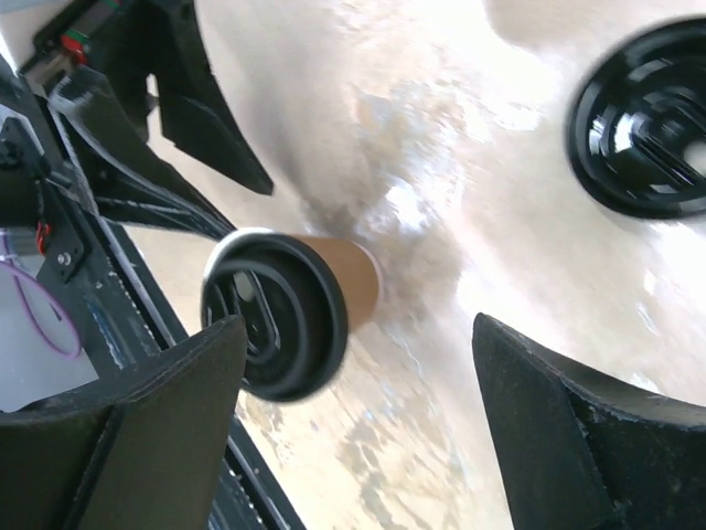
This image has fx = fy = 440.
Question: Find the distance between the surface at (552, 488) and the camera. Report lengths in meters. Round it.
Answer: 0.08 meters from the camera.

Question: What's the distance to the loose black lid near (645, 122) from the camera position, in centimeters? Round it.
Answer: 21 centimeters from the camera.

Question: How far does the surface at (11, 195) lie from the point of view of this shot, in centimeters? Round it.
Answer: Maybe 45 centimeters.

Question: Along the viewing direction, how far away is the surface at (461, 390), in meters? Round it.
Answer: Looks like 0.28 meters.

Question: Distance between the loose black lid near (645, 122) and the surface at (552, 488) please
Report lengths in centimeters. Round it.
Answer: 20 centimeters

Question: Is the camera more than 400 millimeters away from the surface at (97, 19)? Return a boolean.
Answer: false

